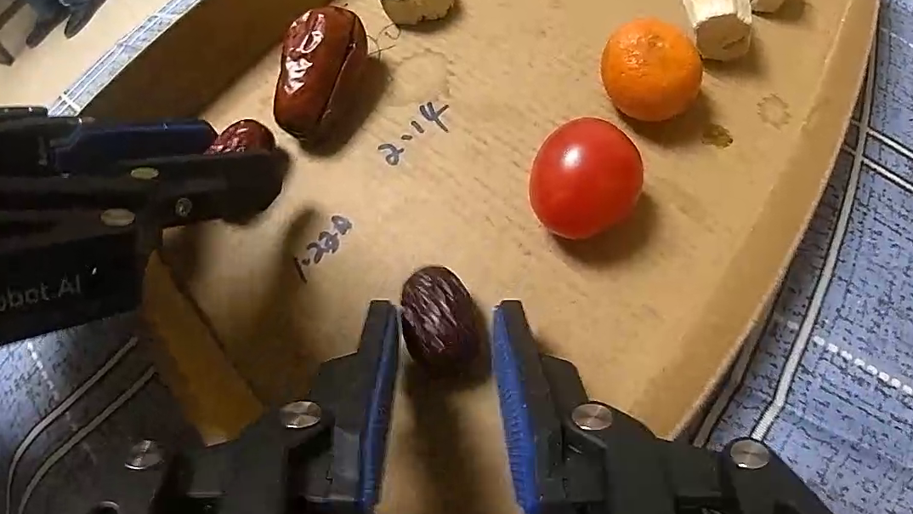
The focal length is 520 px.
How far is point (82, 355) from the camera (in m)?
0.142
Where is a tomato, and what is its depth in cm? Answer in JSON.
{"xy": [586, 168], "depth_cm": 12.2}
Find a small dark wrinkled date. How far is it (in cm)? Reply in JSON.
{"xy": [440, 321], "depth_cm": 11.6}
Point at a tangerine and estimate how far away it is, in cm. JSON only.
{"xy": [653, 64], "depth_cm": 13.8}
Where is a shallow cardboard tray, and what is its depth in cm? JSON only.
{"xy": [653, 305], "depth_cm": 12.7}
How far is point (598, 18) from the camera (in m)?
0.182
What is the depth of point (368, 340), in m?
0.104
